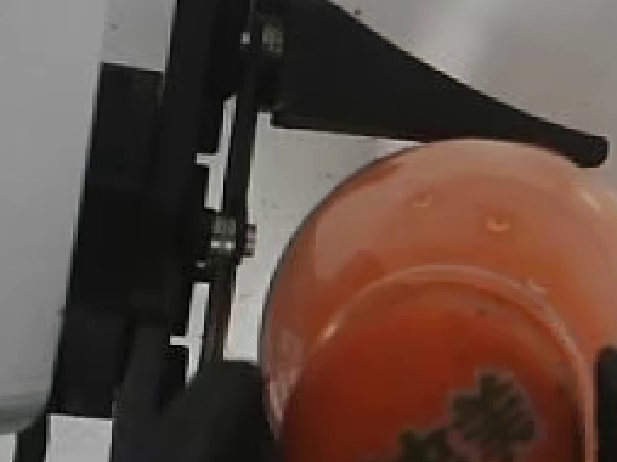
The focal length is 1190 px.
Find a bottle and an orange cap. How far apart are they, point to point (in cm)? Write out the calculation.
Bottle: pixel (448, 295), depth ≈ 11.5 cm
Orange cap: pixel (431, 434), depth ≈ 11.3 cm
Offset across the image ≈ 1.3 cm
Depth offset = 11.5 − 11.3 = 0.2 cm
Total distance = √(offset across the image² + depth offset²) = √(1.3² + 0.2²) = 1.3 cm
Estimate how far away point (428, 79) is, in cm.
25.0
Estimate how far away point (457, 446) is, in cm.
11.3
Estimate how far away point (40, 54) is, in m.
0.158
